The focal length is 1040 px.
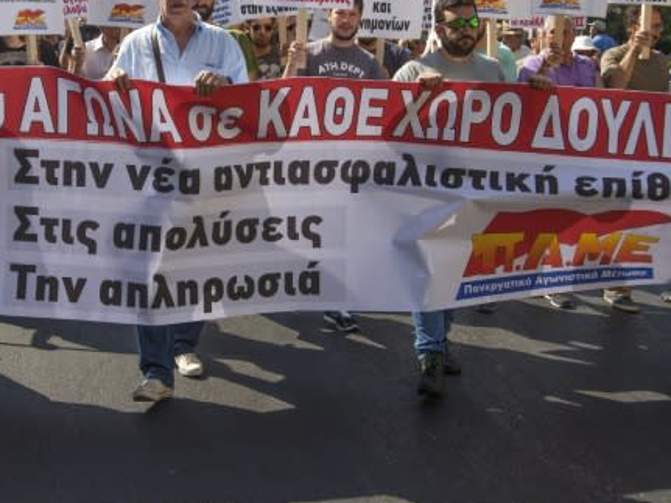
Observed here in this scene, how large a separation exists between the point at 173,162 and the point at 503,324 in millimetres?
2784

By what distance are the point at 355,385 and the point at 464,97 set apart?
5.09 ft

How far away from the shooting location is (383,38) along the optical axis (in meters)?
8.07

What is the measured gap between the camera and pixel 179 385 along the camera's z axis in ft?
17.2

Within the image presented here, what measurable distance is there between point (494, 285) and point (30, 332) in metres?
2.90

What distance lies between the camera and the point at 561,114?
204 inches

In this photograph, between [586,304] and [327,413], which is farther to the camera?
[586,304]

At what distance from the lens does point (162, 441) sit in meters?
4.46

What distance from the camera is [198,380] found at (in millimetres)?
5358

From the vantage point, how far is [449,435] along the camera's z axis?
4.67 meters

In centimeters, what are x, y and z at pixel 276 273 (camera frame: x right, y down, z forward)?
(-28, 10, 498)

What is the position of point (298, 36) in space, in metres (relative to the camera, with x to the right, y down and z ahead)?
(-0.23, -1.31, 6.27)

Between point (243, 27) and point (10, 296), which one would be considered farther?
point (243, 27)

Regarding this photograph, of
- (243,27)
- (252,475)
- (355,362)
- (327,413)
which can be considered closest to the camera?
(252,475)

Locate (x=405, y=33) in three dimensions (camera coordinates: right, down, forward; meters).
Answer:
(0.55, -1.70, 8.11)

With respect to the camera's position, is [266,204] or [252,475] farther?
[266,204]

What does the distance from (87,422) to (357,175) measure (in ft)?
5.63

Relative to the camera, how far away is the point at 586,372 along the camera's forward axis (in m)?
5.74

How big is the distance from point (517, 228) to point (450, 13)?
115 centimetres

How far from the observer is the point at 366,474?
4.20 metres

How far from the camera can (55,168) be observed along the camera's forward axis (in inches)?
188

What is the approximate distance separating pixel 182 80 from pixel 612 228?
2231 millimetres

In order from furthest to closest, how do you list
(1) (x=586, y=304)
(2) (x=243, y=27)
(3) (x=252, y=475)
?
(2) (x=243, y=27), (1) (x=586, y=304), (3) (x=252, y=475)
